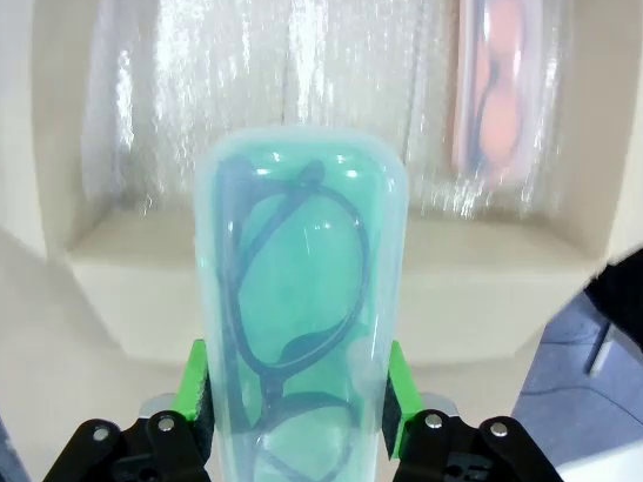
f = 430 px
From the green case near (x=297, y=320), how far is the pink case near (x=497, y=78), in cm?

23.7 cm

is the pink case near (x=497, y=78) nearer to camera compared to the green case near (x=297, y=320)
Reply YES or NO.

NO

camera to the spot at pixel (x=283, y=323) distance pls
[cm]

13.2 cm

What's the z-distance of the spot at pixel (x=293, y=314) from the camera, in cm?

13.1 cm

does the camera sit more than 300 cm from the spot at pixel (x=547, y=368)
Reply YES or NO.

NO

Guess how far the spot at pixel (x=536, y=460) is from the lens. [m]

0.089 m

